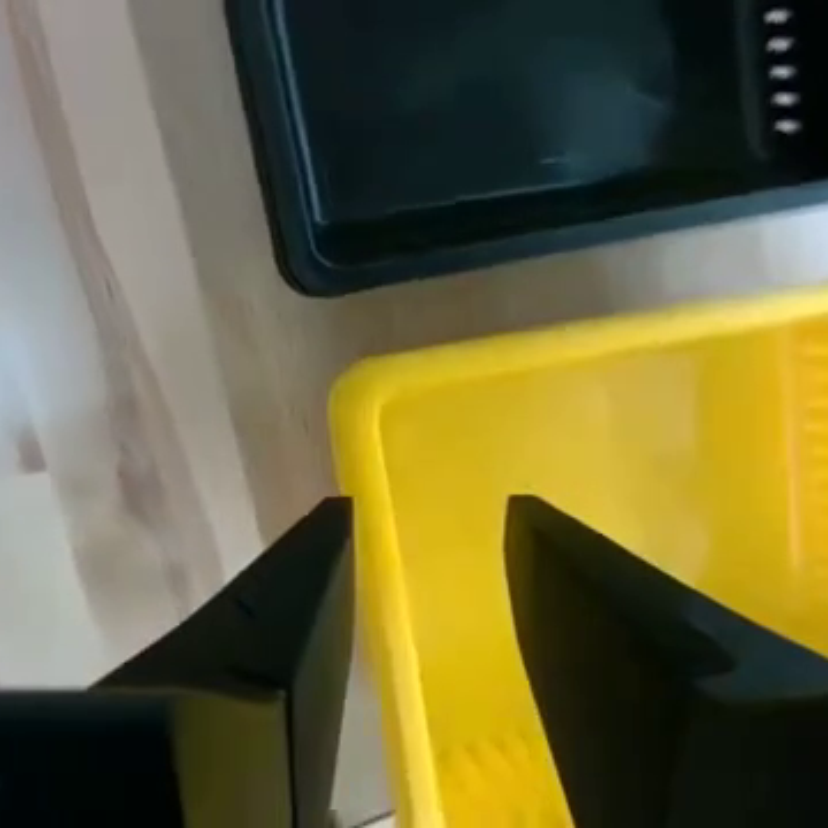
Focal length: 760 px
alignment offset from the gripper's centerline to the black basket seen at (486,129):
Right 2 in, up 2 in
approach-axis distance from the gripper tips to the black basket:
11 in
